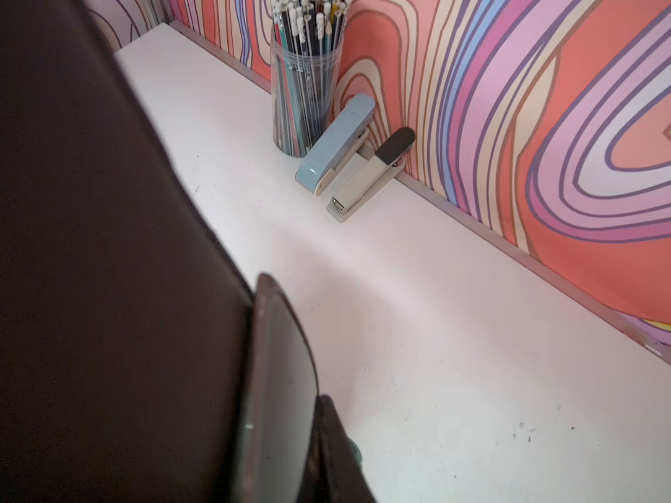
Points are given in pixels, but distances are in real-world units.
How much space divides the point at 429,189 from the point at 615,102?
0.688 feet

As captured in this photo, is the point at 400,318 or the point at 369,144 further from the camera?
the point at 369,144

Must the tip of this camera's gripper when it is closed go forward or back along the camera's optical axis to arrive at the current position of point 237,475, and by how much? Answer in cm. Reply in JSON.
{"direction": "back", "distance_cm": 4.6}

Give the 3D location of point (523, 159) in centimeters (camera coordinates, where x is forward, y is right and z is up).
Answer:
(38.7, 23.0, 10.7)

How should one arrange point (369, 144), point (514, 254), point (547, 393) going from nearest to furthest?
point (547, 393) < point (514, 254) < point (369, 144)

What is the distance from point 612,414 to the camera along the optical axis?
0.380m

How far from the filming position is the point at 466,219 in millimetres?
465

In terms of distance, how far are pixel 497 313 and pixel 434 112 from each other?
0.866 feet

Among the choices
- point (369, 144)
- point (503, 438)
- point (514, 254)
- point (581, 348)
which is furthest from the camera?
point (369, 144)

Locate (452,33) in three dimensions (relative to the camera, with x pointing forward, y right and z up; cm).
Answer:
(33.4, 12.8, 22.7)

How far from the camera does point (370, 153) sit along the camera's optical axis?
48.4cm

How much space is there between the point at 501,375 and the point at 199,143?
0.512 metres

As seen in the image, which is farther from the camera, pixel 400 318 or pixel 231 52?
pixel 231 52

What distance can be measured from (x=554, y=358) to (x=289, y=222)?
37.5 centimetres

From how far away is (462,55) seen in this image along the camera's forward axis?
0.345 meters

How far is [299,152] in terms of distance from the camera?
1.427ft

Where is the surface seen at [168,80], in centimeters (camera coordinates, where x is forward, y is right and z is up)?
(45.4, -29.2, 27.8)

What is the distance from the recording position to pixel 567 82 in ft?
1.037

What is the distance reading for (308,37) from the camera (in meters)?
0.291

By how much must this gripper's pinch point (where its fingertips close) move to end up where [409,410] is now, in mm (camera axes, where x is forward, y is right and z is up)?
(242, 94, -120)

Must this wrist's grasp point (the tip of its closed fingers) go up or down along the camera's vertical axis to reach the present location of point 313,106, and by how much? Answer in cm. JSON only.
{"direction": "up", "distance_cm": 23.0}

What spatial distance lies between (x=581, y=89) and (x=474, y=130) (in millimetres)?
102

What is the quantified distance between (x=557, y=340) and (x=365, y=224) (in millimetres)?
279

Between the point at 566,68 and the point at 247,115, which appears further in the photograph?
the point at 247,115

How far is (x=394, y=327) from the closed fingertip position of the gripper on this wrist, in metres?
0.290

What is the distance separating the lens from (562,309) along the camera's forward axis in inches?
16.58

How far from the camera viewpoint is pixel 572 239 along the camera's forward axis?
0.420m
